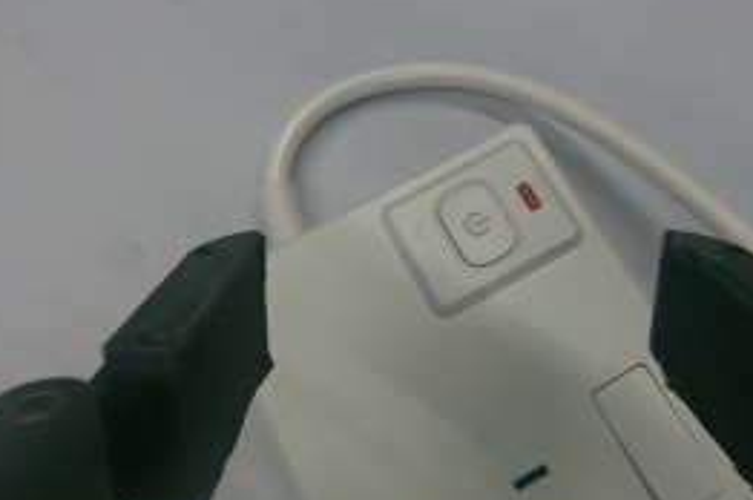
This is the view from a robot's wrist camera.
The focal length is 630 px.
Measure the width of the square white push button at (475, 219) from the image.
1.3 centimeters
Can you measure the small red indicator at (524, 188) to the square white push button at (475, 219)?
1.4 centimeters
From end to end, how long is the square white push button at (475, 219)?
1.8 centimeters
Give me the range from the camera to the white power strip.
12.7 centimeters
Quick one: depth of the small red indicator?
14.1 centimeters
